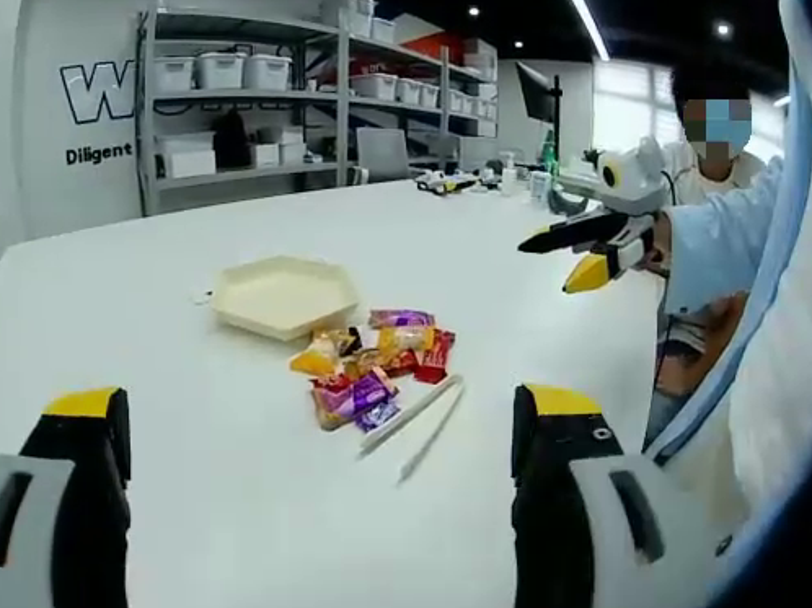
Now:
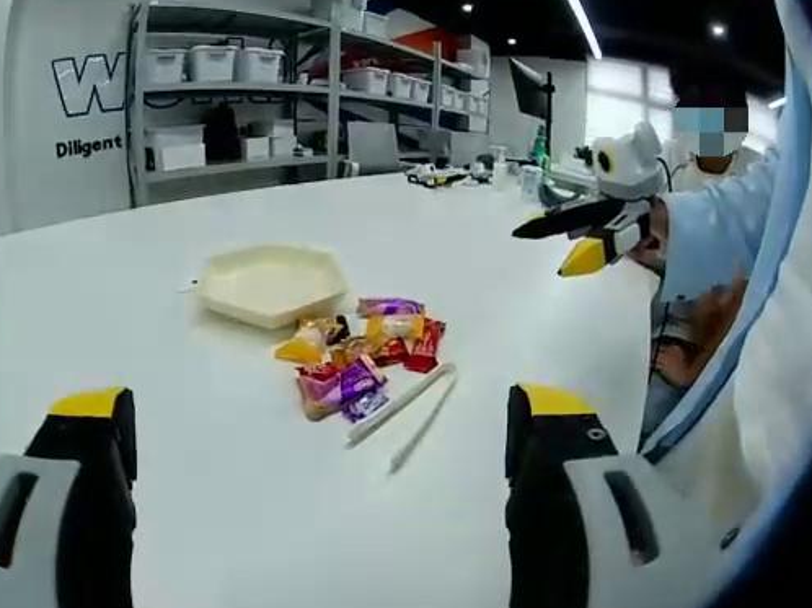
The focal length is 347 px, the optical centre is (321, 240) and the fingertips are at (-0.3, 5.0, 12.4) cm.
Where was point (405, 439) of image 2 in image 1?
[415, 448]
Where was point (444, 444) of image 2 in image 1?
[453, 452]
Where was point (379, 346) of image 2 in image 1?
[390, 358]
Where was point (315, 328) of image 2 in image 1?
[328, 340]
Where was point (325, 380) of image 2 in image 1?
[338, 392]
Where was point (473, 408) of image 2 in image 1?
[481, 417]
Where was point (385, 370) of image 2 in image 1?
[396, 381]
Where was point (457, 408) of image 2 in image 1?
[465, 417]
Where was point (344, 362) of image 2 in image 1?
[357, 374]
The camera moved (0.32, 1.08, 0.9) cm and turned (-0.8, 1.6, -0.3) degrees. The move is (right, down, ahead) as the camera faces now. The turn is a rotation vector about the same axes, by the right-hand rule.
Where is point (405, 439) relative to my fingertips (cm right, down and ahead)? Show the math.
In image 1: (415, 448)
Lens distortion: too large to triangulate
Estimated depth: about 24.8 cm
Right of the camera: about 7.0 cm
Down from the camera: about 16.5 cm
From the fingertips = (right, down, depth) - fingertips = (7.0, 16.5, 24.8) - (-0.3, 5.0, 12.4) = (7.3, 11.5, 12.4) cm
If I closed now, would that point be between the fingertips? no
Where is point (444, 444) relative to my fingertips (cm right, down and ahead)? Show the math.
In image 1: (453, 452)
Lens distortion: too large to triangulate
Estimated depth: about 23.9 cm
Right of the camera: about 10.3 cm
Down from the camera: about 17.0 cm
From the fingertips = (right, down, depth) - fingertips = (10.3, 17.0, 23.9) - (-0.3, 5.0, 12.4) = (10.6, 12.0, 11.5) cm
If I closed now, would that point be between the fingertips? no
